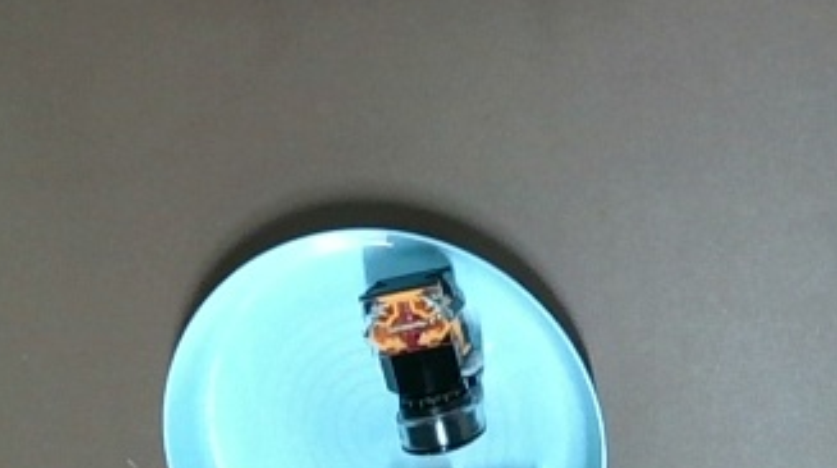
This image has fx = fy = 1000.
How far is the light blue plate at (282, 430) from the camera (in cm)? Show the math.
Physical size ≈ 18.3 cm
Edge pixels: (165, 441), (602, 441)
Apparent size = 602 − 165 = 437 px
Depth = focal length × physical size ÷ apparent size = 1000 × 18.3 ÷ 437 = 41.9 cm
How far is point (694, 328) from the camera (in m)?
0.390
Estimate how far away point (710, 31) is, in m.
0.368
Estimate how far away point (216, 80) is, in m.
0.400
